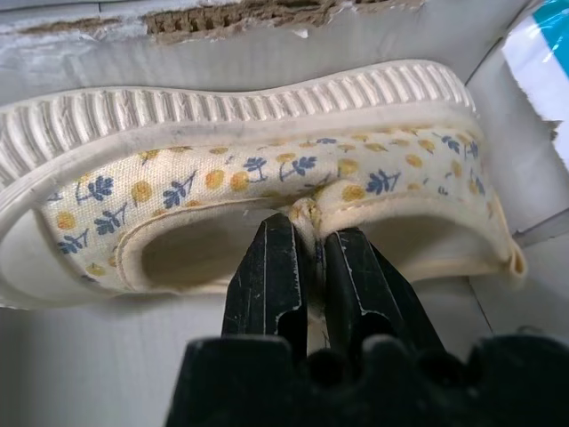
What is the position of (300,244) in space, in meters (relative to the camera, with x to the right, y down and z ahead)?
(0.005, 0.008, 0.087)

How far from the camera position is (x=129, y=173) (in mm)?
99

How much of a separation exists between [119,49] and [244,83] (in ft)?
0.14

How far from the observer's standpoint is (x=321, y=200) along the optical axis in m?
0.09

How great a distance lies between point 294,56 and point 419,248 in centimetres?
8.2

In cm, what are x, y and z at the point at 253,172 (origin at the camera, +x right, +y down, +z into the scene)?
(-0.7, -1.1, 9.4)

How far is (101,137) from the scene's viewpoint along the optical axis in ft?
0.33

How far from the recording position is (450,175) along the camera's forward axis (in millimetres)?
109

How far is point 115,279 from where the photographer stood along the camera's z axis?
11.6 cm

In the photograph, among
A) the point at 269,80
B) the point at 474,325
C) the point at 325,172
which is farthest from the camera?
the point at 474,325

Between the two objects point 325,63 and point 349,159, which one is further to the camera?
point 325,63

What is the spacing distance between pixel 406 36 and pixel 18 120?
129 mm

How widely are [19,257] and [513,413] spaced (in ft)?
0.41

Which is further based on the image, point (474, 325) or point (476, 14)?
point (474, 325)

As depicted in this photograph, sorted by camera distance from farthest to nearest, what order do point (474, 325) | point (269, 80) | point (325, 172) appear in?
point (474, 325) > point (269, 80) > point (325, 172)

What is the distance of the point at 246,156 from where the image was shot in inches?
3.92

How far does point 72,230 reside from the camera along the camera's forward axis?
102 millimetres

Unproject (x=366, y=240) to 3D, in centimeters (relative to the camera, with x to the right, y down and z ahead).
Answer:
(2.1, 0.7, 8.4)

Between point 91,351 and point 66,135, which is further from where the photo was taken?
point 91,351

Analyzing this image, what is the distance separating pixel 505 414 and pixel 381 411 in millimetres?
16

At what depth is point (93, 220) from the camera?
3.94 inches

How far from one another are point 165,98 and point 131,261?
51mm

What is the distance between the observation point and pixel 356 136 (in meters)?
0.11
